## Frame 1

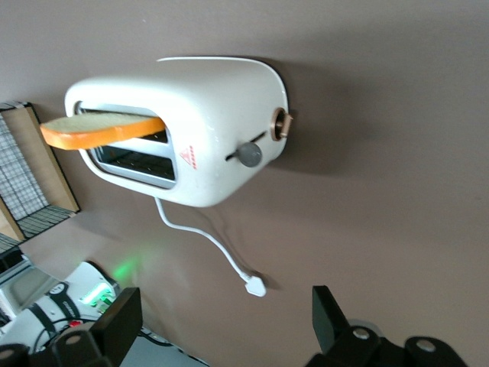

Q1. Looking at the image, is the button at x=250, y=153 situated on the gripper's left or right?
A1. Relative to my fingers, the button at x=250, y=153 is on my right.

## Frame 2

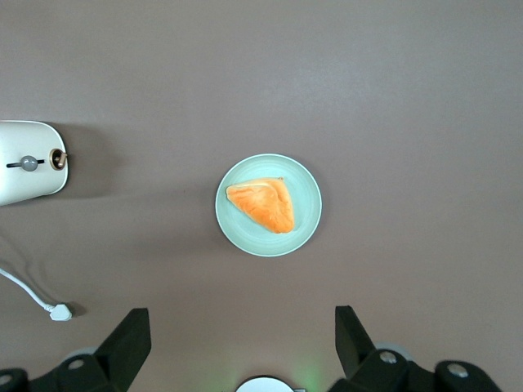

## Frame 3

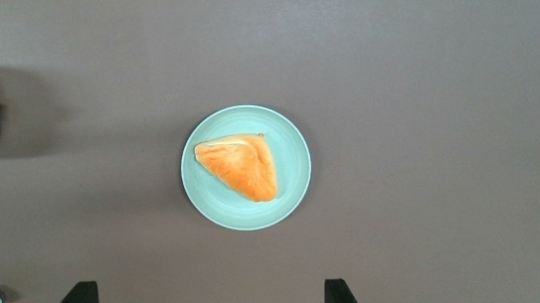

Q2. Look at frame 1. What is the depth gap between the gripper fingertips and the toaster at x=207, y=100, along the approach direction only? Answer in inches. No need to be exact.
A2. The remaining forward travel before the fingers are even with the toaster at x=207, y=100 is 5 inches.

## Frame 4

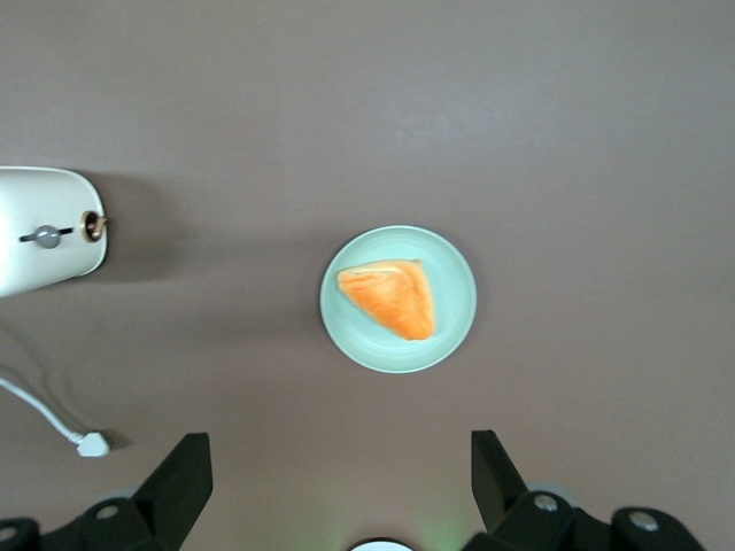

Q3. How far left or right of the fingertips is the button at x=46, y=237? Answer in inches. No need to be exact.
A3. Relative to the jaws, the side-to-side position of the button at x=46, y=237 is 13 inches to the left.

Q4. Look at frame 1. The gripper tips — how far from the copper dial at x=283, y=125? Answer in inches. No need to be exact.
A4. The distance from the fingertips to the copper dial at x=283, y=125 is 9 inches.

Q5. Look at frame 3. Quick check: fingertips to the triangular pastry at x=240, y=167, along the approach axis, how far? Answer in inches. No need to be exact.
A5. In the gripper's forward direction, the gap from the tips to the triangular pastry at x=240, y=167 measures 16 inches.

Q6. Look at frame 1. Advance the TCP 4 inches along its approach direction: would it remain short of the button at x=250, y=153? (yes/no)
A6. Yes

